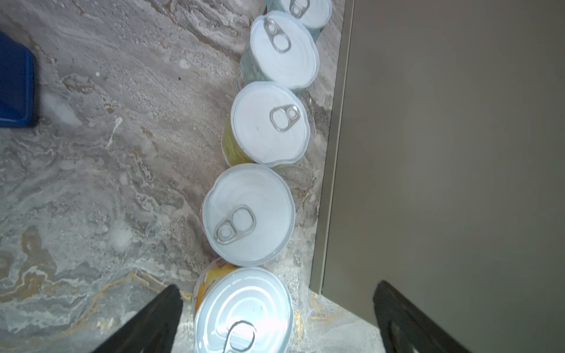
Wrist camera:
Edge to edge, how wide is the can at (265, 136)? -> Probably around 3.1 inches.
